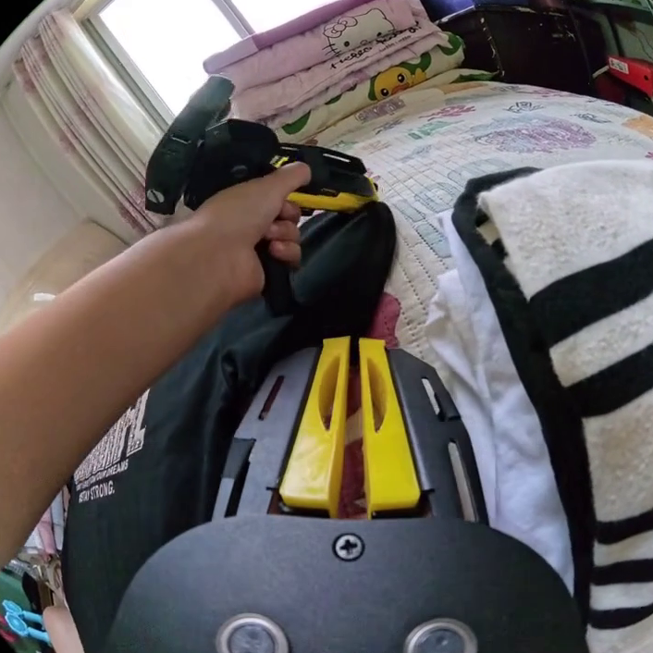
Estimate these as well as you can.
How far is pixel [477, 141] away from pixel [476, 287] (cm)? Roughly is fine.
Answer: About 41 cm
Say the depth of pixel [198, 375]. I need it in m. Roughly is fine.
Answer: About 0.29 m
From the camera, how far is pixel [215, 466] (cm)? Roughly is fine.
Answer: About 20 cm
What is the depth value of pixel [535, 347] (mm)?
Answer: About 79 mm
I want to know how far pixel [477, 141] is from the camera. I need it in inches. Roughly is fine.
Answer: About 13 in
